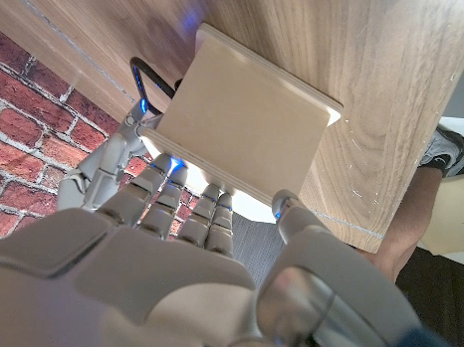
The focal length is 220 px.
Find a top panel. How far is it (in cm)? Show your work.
Location: (247, 123)
Opposite edges: (176, 93), (310, 166)
Apparent size = √((310 − 176)² + (166 − 93)²) = 153 px
Real size ≈ 12.5 cm
Distance = focal length × real size / apparent size = 220 × 12.5 / 153 = 18.0 cm
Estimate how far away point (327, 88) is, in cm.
20.0
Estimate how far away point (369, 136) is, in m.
0.23
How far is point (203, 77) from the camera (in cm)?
18.9
